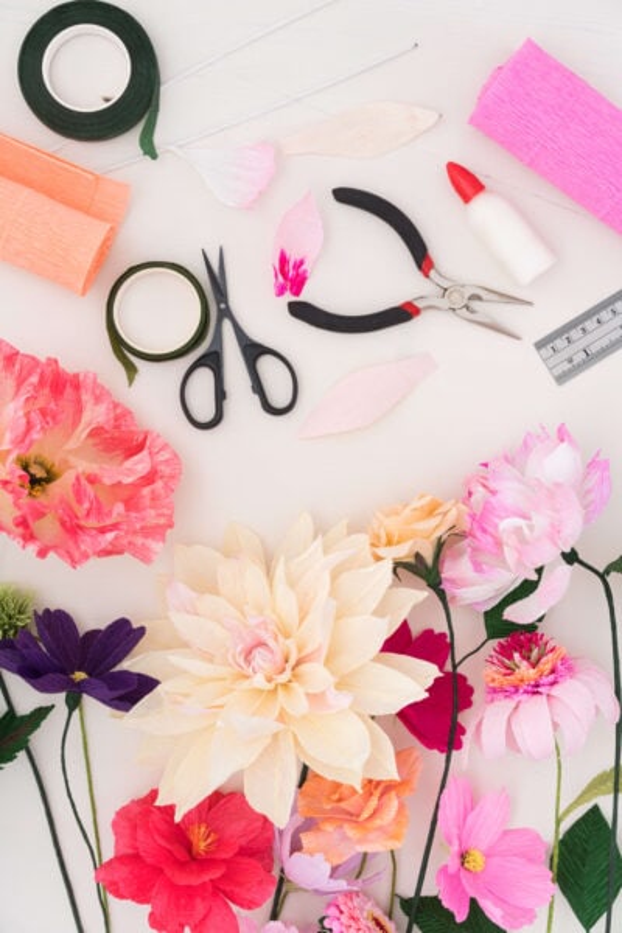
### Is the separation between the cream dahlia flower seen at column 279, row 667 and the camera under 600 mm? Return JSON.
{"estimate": false}

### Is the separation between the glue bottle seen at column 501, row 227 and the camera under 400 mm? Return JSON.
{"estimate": false}

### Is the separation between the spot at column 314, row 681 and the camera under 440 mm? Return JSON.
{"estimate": false}

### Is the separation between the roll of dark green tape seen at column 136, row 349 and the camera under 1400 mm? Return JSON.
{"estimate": true}

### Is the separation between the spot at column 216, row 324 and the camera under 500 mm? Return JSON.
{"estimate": false}

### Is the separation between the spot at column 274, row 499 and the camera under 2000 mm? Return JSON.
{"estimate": true}

